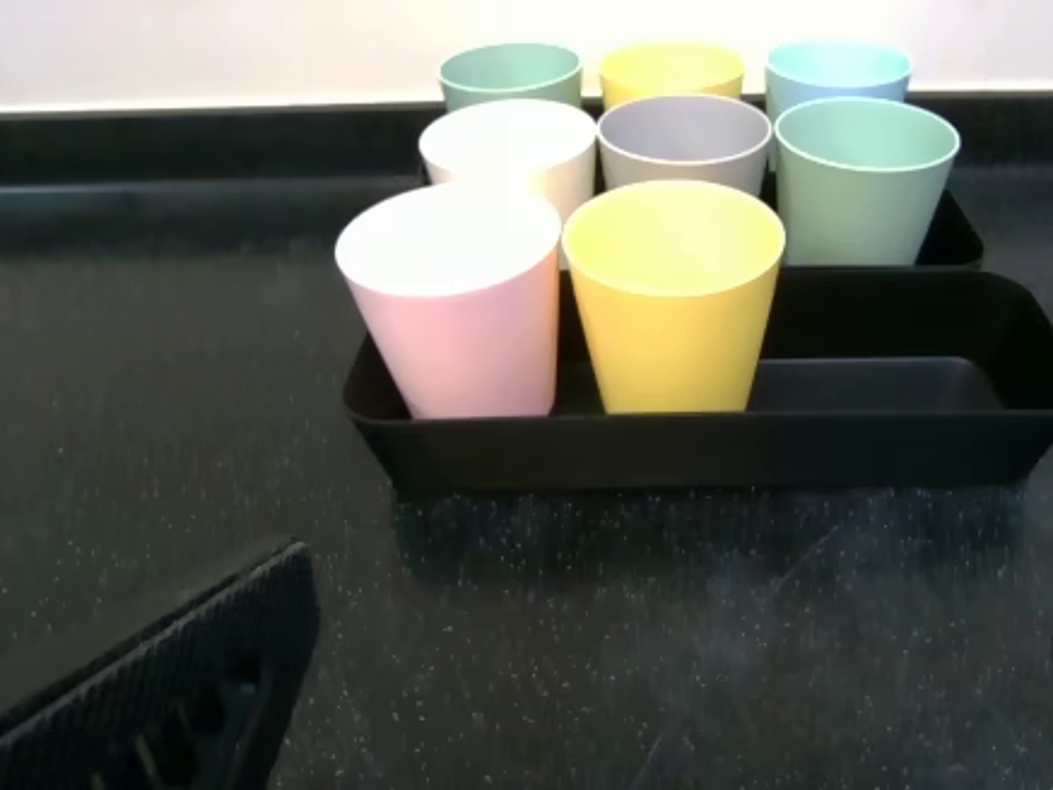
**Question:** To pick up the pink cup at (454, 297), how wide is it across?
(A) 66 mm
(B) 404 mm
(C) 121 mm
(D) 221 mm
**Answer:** A

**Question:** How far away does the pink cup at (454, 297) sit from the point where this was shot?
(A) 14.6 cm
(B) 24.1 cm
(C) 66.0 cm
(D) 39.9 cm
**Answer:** B

